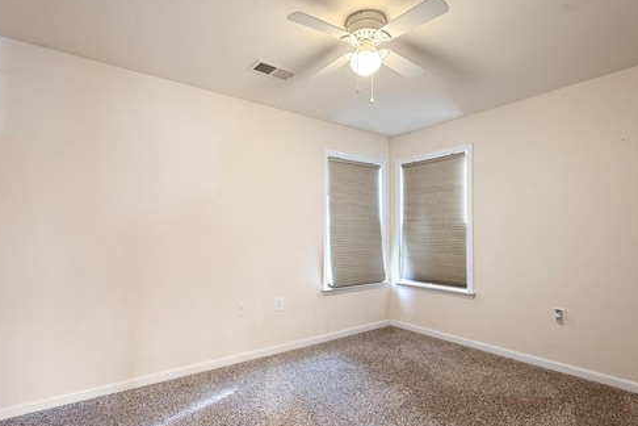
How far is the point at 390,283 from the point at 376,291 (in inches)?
10.2

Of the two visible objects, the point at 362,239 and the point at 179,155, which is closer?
the point at 179,155

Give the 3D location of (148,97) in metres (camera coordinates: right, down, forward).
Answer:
(-1.37, -0.91, 2.78)

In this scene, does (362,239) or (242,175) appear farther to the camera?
(362,239)

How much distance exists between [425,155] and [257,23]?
2.62 meters

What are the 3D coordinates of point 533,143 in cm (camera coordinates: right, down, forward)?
(199, -63, 321)

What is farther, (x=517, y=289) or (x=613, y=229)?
(x=517, y=289)

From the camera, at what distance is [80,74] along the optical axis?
2499 millimetres

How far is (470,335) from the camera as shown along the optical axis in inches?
141

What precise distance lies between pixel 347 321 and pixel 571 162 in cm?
270

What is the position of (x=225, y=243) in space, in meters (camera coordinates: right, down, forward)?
(-0.87, 0.29, 3.11)

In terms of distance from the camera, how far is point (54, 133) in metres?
2.38

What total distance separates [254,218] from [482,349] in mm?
2691

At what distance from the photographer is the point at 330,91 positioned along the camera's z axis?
3127 millimetres

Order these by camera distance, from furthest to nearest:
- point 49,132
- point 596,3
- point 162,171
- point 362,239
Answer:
point 362,239
point 162,171
point 49,132
point 596,3

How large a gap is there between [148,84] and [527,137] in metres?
3.37

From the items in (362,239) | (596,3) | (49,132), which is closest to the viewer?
(596,3)

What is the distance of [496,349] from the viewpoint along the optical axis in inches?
131

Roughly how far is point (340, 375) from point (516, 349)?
1759 millimetres

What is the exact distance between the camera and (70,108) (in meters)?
2.45

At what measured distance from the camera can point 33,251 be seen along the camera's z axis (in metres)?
2.25

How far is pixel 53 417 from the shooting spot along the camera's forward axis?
211cm

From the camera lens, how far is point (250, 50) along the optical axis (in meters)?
2.43
